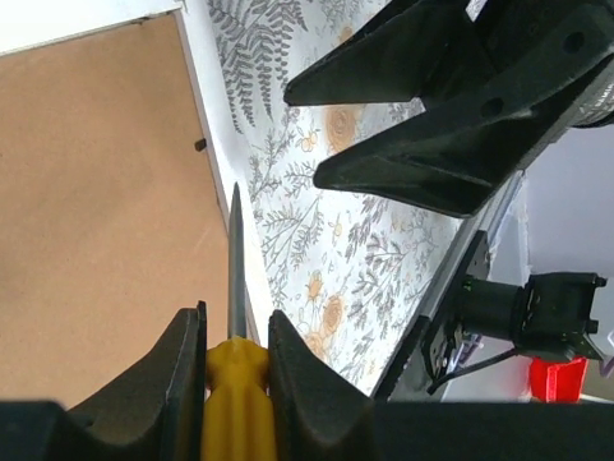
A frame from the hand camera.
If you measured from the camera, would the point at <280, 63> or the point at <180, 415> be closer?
the point at <180, 415>

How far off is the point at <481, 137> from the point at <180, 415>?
20.2 centimetres

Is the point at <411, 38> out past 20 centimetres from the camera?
yes

